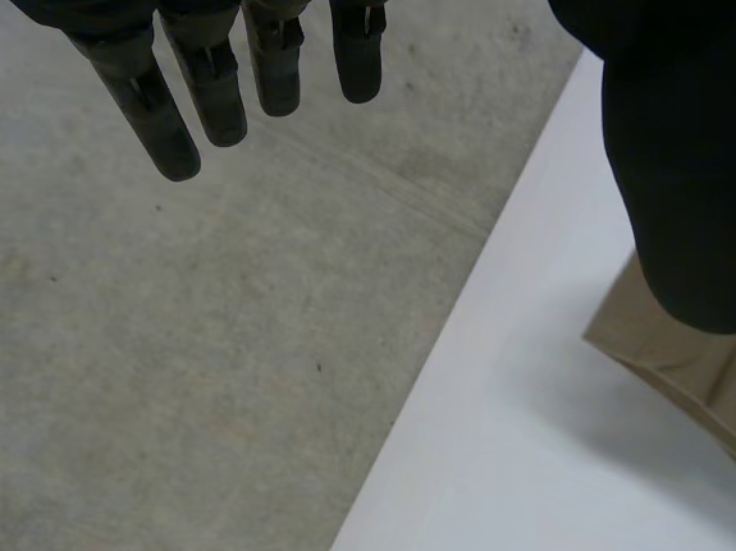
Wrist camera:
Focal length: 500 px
- Estimate the distance from the camera to the point at [106, 274]. In cm, please. Roughly is fine. Leave out the unit.
= 50
- Could you estimate how far the point at [585, 104] is from the camera? In cm, please. Roughly is fine. Leave out the unit.
= 47
- From the point at [150, 527], how far is the point at [132, 538]? In cm, please. Roughly is fine. Leave out the unit.
= 2
- For this image, determine the depth of the point at [305, 527]. In cm, please. Roughly is fine. Leave out the unit.
= 52
- What's the camera depth reading for the point at [150, 527]? In cm, please. Roughly is fine. Leave out the unit.
= 50
- What's the depth of the point at [160, 526] in this frame? In cm, please. Roughly is fine. Leave out the unit.
= 51
